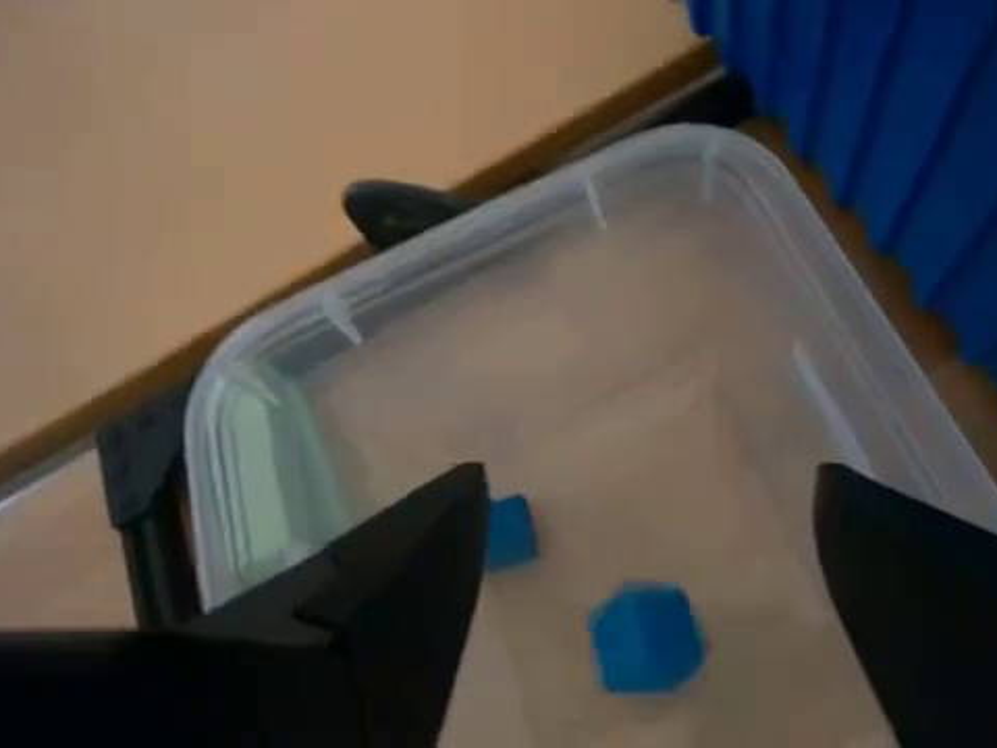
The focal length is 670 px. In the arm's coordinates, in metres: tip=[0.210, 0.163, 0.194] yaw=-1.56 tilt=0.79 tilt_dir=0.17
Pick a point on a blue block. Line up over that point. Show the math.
Blue block: at (642, 624)
Spot straight below the gripper: (697, 612)
Error right in the picture ≈ -0.021 m
Error up in the picture ≈ -0.006 m
Picture right, in the arm's axes = (cos(yaw), sin(yaw)) = (cos(-1.56), sin(-1.56)) = (0.011, -1.000)
Picture up, in the arm's axes = (-sin(yaw), cos(yaw)) = (1.000, 0.011)
Move = error right · picture right + error up · picture up = -0.021 · (0.011, -1.000) + (-0.006) · (1.000, 0.011) = (-0.006, 0.021) m
Goal = tip + move = (0.210, 0.163) + (-0.006, 0.021) = (0.204, 0.184) m
Length of the move = √((-0.006)² + 0.021²) = 0.022 m
Lined up before moving (within 0.02 m)? 0.022 ≥ 0.02, so no
